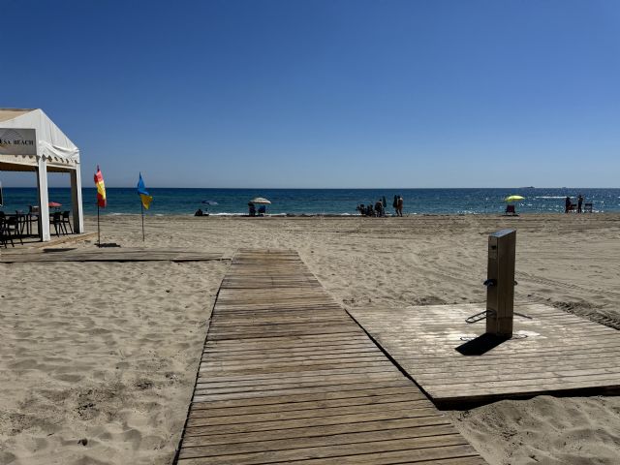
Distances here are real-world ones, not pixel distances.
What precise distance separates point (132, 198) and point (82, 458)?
75.3 m

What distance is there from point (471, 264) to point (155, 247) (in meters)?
8.22

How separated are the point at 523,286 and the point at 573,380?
417 cm

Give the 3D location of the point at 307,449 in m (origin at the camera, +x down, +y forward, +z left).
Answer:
(1.20, 2.26, 0.01)

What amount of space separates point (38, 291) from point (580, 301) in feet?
26.5

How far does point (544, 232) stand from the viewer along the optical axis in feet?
53.0

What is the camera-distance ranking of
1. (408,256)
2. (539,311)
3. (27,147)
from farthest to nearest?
(408,256) → (27,147) → (539,311)

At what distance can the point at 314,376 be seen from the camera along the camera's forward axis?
3178 millimetres

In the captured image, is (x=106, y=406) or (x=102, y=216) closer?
(x=106, y=406)

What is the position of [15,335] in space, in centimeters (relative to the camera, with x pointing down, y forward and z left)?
(112, 442, 319)

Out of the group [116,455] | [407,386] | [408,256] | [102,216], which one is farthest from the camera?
[102,216]

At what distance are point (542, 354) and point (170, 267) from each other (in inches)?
267

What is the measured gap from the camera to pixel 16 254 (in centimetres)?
936

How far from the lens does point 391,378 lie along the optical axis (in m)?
3.15

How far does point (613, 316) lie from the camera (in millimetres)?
5047

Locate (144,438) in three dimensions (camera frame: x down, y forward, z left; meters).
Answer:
(1.33, 2.64, 1.07)

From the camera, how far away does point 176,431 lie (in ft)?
8.91

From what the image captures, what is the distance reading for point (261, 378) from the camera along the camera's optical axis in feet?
10.3

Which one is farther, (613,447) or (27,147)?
(27,147)

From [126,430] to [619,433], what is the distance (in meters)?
3.22

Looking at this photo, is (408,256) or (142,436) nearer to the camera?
(142,436)

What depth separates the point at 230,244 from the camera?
12.8 meters

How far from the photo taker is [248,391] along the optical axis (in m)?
2.91
